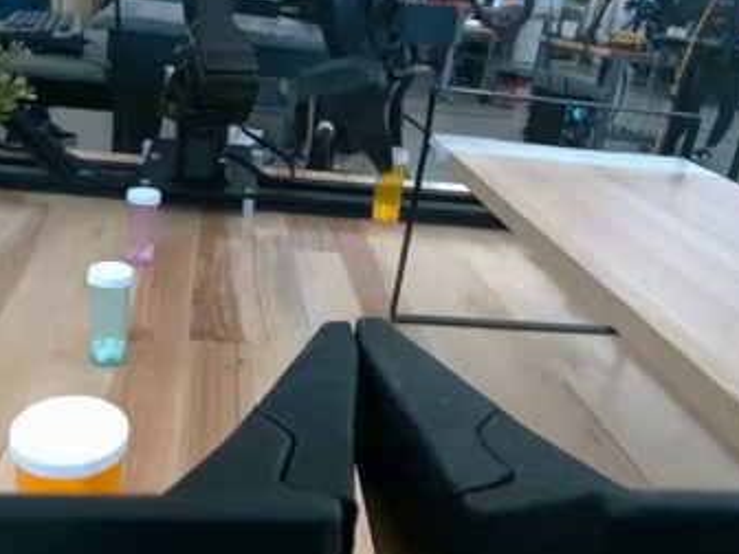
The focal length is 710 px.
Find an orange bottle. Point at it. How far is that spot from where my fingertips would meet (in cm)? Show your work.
Where the fingertips would meet: pixel (356, 355), depth ≈ 10.9 cm
Orange bottle: pixel (69, 447), depth ≈ 26.6 cm
Ahead = object depth - fingertip depth = 26.6 - 10.9 = 15.7 cm
Right of the fingertips ≈ -9.2 cm
Down from the fingertips ≈ 6.1 cm
Straight-line distance = sqrt(ahead^2 + right^2 + down^2) = sqrt(15.7^2 + (-9.2)^2 + 6.1^2) = 19.2 cm
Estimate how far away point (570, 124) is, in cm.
410.3
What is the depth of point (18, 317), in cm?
48.7
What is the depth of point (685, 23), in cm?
392.4
